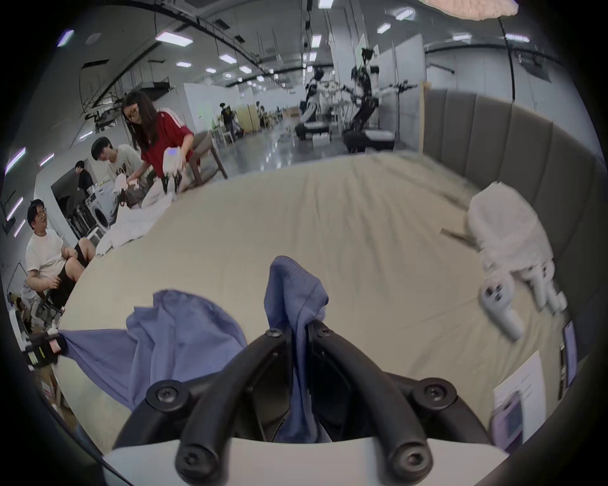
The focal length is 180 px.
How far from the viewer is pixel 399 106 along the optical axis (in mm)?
2116

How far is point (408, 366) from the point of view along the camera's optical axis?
17.4 centimetres

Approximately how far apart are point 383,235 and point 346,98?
173.91 inches

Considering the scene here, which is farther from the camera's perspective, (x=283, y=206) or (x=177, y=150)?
(x=177, y=150)

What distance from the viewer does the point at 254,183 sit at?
66.9cm

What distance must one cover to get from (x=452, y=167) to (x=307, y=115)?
349.8 centimetres

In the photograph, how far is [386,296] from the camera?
0.256 metres

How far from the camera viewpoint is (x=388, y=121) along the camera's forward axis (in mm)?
2703

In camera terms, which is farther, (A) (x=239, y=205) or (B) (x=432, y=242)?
(A) (x=239, y=205)

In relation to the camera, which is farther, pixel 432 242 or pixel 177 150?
pixel 177 150

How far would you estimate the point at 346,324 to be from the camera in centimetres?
23.7

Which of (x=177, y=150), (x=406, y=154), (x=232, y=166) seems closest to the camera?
(x=406, y=154)

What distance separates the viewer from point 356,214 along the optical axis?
418mm

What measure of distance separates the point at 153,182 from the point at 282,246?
149.2 centimetres

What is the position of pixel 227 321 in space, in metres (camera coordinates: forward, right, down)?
(0.261, -0.127, 0.129)

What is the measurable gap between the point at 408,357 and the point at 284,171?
2.401ft

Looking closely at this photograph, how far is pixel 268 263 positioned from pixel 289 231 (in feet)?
0.326

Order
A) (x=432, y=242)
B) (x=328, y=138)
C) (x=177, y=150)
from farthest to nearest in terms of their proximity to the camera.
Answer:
(x=328, y=138) → (x=177, y=150) → (x=432, y=242)

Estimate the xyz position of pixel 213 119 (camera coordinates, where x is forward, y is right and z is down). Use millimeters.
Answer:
(4876, -3211, -4415)

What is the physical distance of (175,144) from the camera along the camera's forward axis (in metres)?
0.857

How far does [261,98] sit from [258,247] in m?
6.934

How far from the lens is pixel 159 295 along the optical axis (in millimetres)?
308

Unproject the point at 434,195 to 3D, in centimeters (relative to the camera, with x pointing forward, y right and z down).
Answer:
(42.7, 38.1, -14.2)
